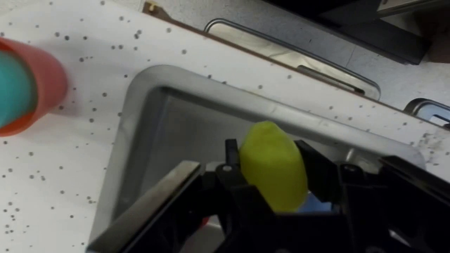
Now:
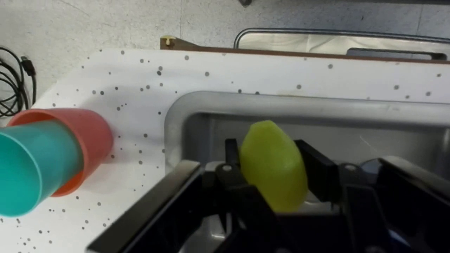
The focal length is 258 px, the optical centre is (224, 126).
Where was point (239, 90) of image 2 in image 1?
[210, 75]
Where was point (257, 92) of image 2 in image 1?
[224, 82]
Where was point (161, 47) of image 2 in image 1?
[143, 11]
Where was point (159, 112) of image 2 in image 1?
[125, 75]
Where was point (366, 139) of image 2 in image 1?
hidden
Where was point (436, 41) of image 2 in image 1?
[360, 79]
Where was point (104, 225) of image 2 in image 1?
[33, 177]
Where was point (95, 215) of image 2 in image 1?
[23, 165]
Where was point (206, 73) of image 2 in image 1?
[184, 51]
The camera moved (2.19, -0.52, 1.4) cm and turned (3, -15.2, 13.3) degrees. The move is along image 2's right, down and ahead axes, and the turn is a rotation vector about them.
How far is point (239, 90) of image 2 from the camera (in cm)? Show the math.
Same point in image 1: (210, 75)
Lens distortion: small
With the camera's turn undone = (210, 75) rotated by (-3, 15.2, -13.3) degrees = (268, 85)
Disparity in x = 268 - 239 = 29 px
Pixels from centre = 268 - 224 = 44 px
Depth = (focal length · move right - pixels from centre · move ahead) / disparity = (258 · 2.19 - 44 · 1.4) / 29 = (565.02 - 61.6) / 29 = 503.42 / 29 = 17.4 cm
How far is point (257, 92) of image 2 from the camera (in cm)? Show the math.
Same point in image 1: (224, 82)
Lens distortion: small
With the camera's turn undone = (224, 82) rotated by (-3, 15.2, -13.3) degrees = (284, 88)
Disparity in x = 284 - 257 = 27 px
Pixels from centre = 284 - 224 = 60 px
Depth = (focal length · move right - pixels from centre · move ahead) / disparity = (258 · 2.19 - 60 · 1.4) / 27 = (565.02 - 84) / 27 = 481.02 / 27 = 17.8 cm
